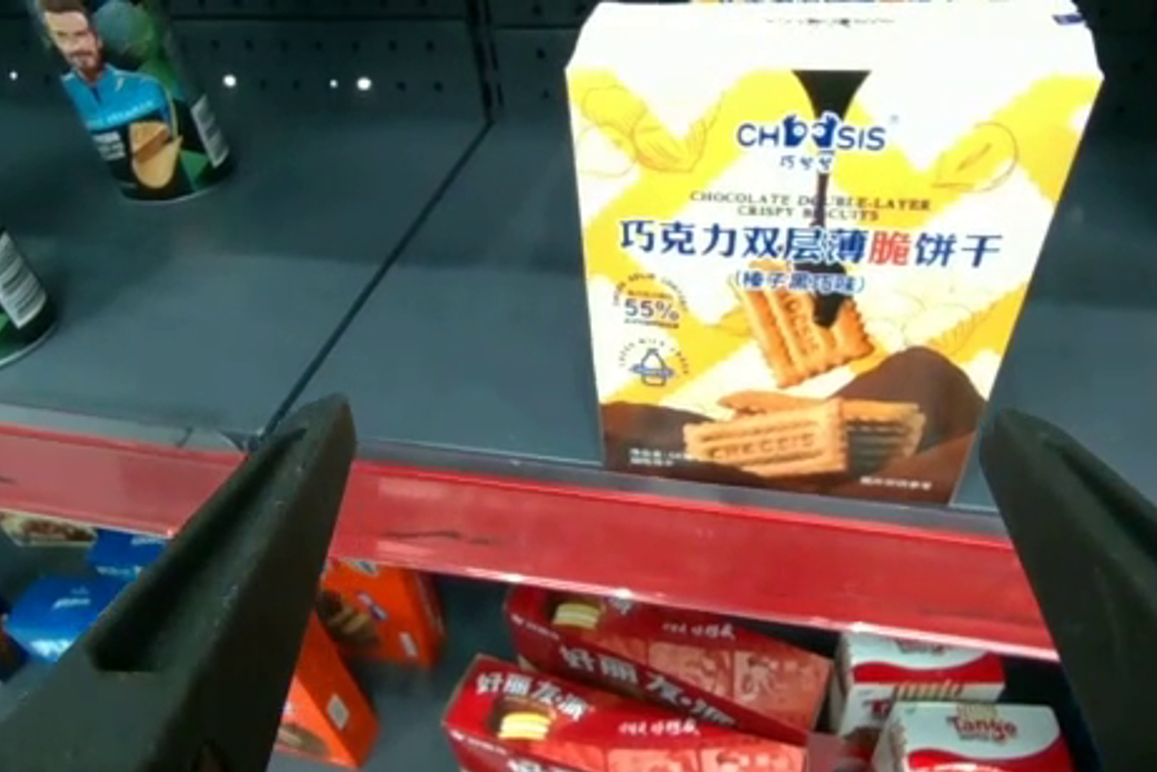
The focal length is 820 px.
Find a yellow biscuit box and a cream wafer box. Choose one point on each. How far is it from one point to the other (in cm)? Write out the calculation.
Yellow biscuit box: pixel (827, 149), depth: about 18.3 cm
Cream wafer box: pixel (972, 768), depth: about 46.8 cm
Gap in the image plane: about 29.7 cm
Depth gap = 46.8 - 18.3 = 28.5 cm
Total distance = sqrt(gap in the image plane^2 + depth gap^2) = sqrt(29.7^2 + 28.5^2) = 41.2 cm
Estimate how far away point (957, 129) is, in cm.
17.6
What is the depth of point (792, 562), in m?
0.265
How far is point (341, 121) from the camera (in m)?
0.498
